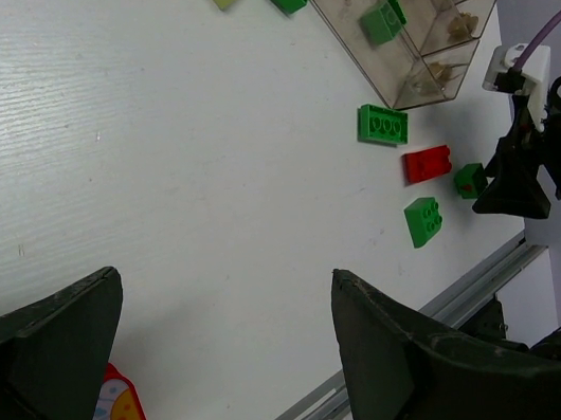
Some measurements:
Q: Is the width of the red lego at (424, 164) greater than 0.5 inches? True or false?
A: true
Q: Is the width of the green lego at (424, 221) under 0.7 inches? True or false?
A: false
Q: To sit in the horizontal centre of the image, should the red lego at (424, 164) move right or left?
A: left
